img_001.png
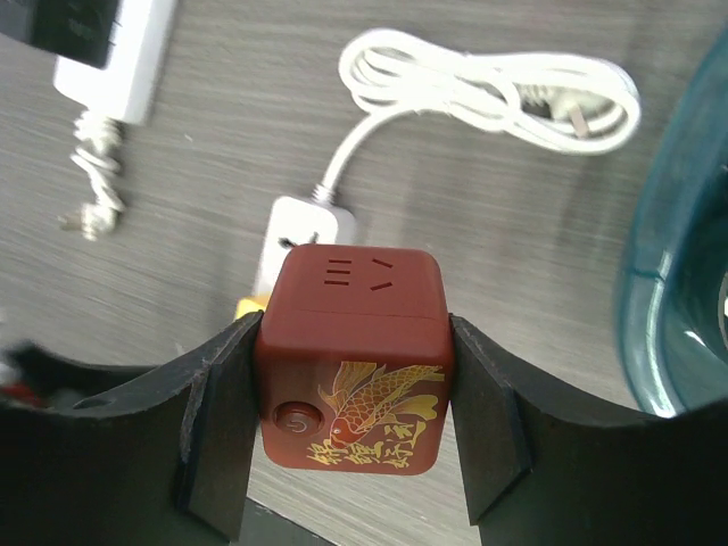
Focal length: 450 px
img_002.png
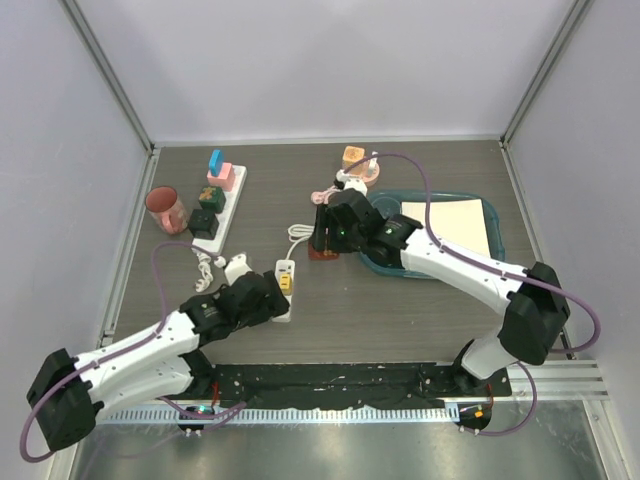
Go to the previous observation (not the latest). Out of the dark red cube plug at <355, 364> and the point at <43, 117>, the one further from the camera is the point at <43, 117>.
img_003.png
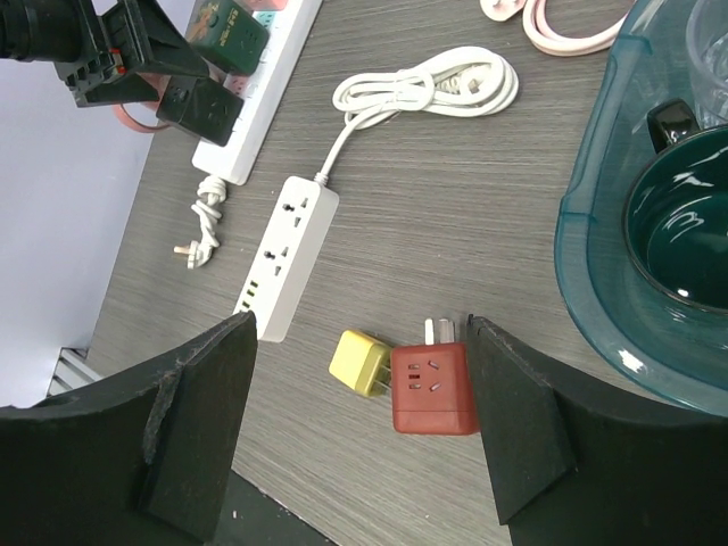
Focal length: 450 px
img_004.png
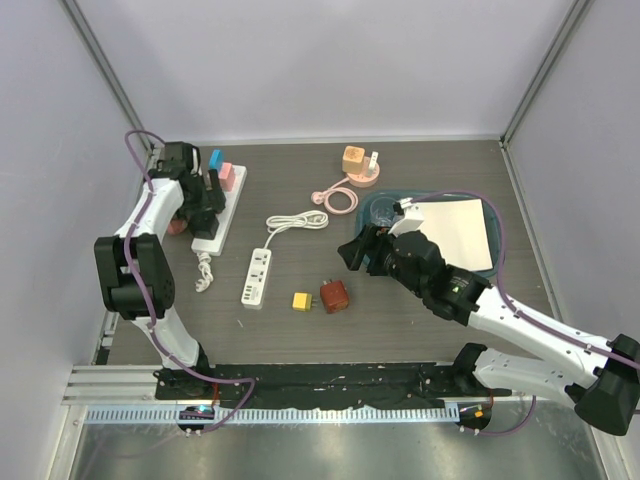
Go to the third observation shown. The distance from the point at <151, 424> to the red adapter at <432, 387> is 22.5 centimeters.
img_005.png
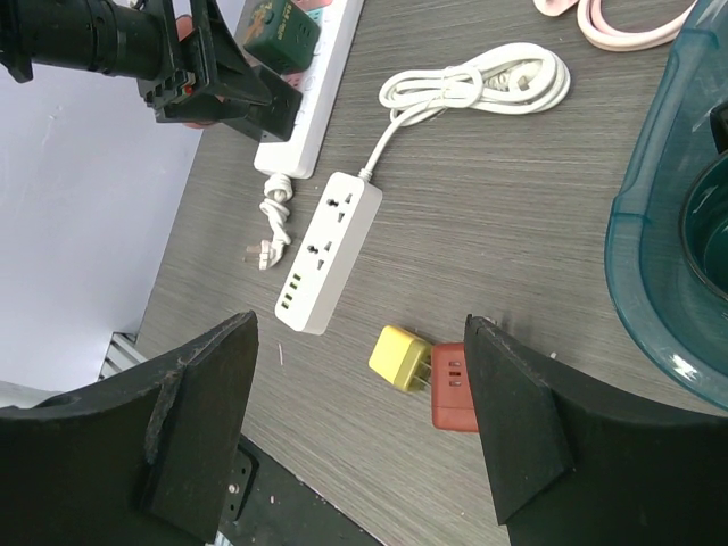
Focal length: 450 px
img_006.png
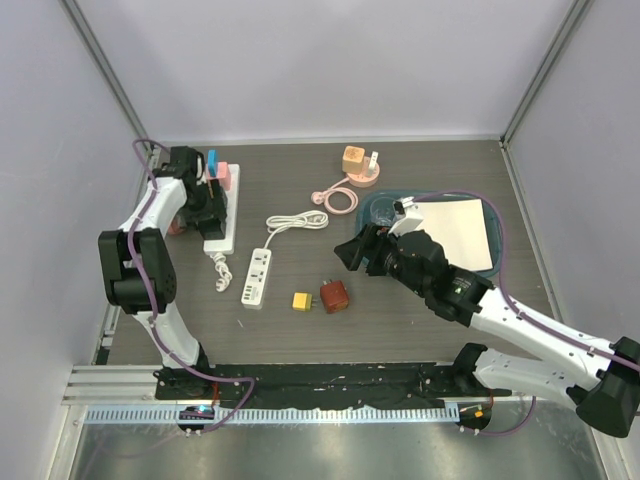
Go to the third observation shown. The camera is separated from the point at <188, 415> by 9.5 centimeters.
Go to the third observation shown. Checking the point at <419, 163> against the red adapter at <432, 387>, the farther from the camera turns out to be the point at <419, 163>.
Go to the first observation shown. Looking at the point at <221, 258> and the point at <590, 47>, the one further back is the point at <221, 258>.
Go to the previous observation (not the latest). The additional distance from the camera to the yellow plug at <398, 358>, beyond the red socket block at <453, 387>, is 6.5 centimeters.
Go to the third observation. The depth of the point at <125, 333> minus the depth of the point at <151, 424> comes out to 51.8 centimeters.
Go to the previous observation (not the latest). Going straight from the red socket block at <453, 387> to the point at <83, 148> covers 62.5 centimeters.
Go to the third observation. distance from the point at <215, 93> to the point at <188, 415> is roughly 45.4 centimeters
